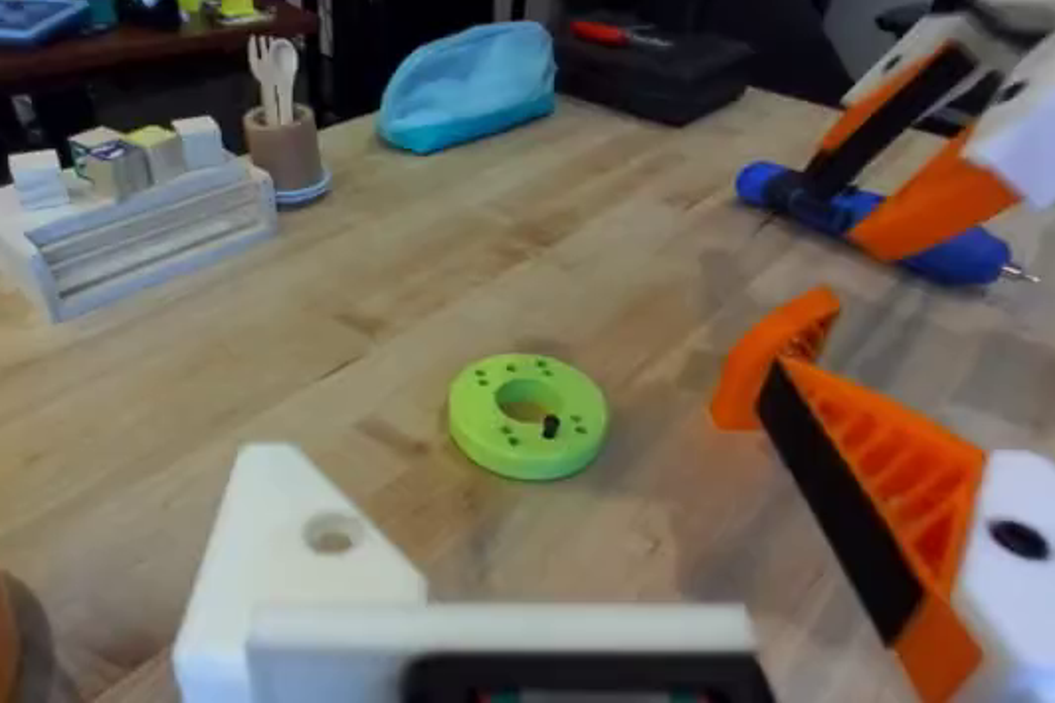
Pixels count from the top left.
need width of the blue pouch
Roughly 3.9 in.
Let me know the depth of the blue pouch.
28.5 in or so.
